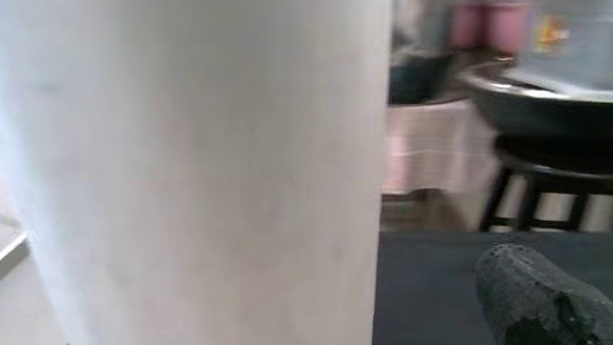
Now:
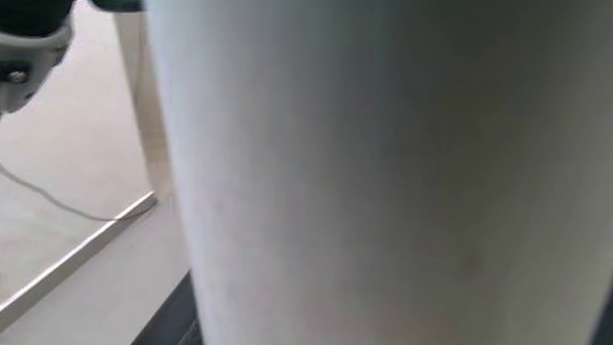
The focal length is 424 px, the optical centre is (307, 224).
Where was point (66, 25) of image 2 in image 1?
out of view
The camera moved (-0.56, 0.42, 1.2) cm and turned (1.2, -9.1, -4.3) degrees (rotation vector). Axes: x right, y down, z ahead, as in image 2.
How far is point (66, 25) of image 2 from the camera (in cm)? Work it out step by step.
In image 1: out of view, so can't triangulate
Depth by eye: about 22.1 cm
